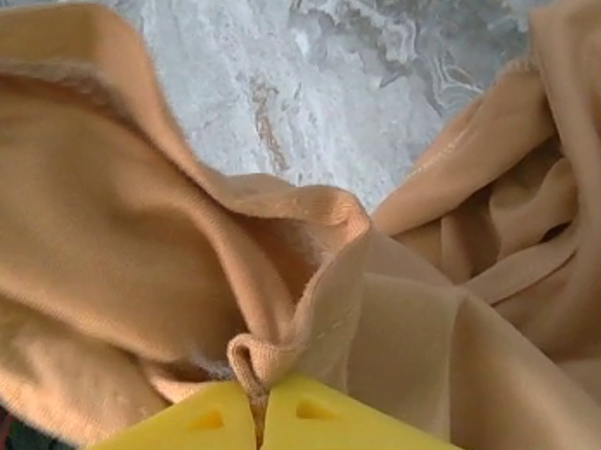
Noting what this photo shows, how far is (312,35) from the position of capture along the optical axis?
0.375m

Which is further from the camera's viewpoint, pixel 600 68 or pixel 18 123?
pixel 600 68

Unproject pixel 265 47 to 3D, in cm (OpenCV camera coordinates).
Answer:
(-2.1, -10.7, 39.8)

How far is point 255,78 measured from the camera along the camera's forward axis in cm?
39.7

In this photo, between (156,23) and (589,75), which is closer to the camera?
(589,75)

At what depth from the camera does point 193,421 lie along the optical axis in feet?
0.267

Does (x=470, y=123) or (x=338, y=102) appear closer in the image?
(x=470, y=123)

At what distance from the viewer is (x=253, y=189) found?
10.1 centimetres

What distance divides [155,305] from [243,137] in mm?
298

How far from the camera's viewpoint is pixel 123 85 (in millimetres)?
97

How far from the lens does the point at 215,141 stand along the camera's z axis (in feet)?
1.330

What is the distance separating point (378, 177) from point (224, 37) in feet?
0.542

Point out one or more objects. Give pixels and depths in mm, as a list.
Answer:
- t-shirt [265, 359]: 90 mm

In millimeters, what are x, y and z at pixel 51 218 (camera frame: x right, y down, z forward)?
(-36, -1, 95)

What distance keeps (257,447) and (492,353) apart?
94 millimetres

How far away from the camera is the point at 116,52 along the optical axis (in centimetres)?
9.6

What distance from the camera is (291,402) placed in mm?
86

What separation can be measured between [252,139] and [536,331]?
20.4 centimetres
